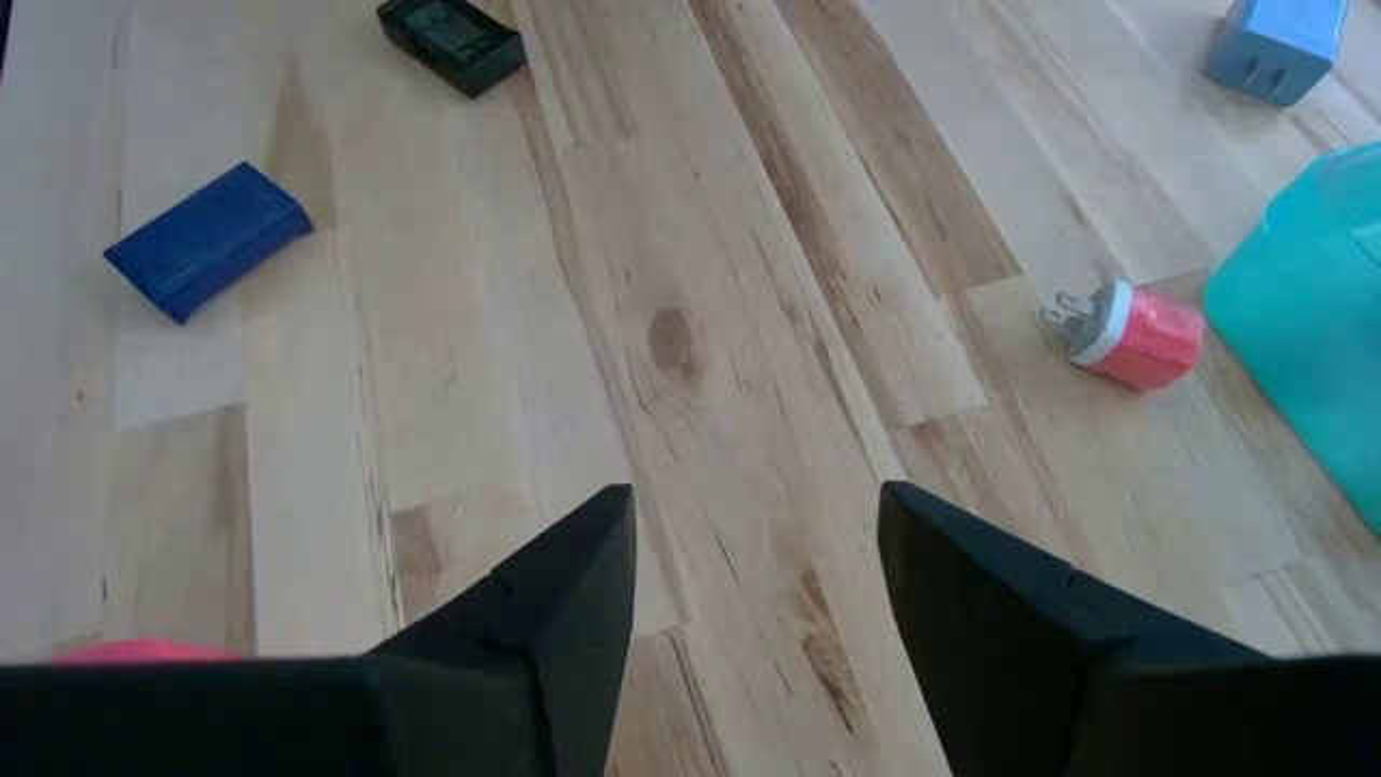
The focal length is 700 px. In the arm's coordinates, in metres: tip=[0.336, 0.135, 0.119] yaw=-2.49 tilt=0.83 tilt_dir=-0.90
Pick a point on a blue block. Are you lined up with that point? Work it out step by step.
Blue block: at (210, 234)
Where the gripper would land if lowered vertically: (744, 629)
Error right in the image ≈ -0.202 m
Error up in the image ≈ 0.136 m
Image right, in the arm's axes = (cos(yaw), sin(yaw)) = (cos(-2.49), sin(-2.49)) = (-0.795, -0.606)
Image up, in the arm's axes = (-sin(yaw), cos(yaw)) = (0.606, -0.795)
Move = error right * image right + error up * image up = -0.202 * (-0.795, -0.606) + 0.136 * (0.606, -0.795) = (0.243, 0.014) m
New position = tip + move = (0.336, 0.135) + (0.243, 0.014) = (0.579, 0.149) m
Length of the move = sqrt(0.243^2 + 0.014^2) = 0.243 m
Lined up (within 0.02 m)? 0.243 >= 0.02, so no
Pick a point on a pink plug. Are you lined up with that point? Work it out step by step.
Pink plug: at (1125, 331)
Where the gripper would land if lowered vertically: (744, 629)
Error right in the image ≈ 0.139 m
Error up in the image ≈ 0.100 m
Image right, in the arm's axes = (cos(yaw), sin(yaw)) = (cos(-2.49), sin(-2.49)) = (-0.795, -0.606)
Image up, in the arm's axes = (-sin(yaw), cos(yaw)) = (0.606, -0.795)
Move = error right * image right + error up * image up = 0.139 * (-0.795, -0.606) + 0.100 * (0.606, -0.795) = (-0.050, -0.164) m
New position = tip + move = (0.336, 0.135) + (-0.050, -0.164) = (0.286, -0.029) m
Length of the move = sqrt((-0.050)^2 + (-0.164)^2) = 0.171 m
Lined up (within 0.02 m)? 0.171 >= 0.02, so no
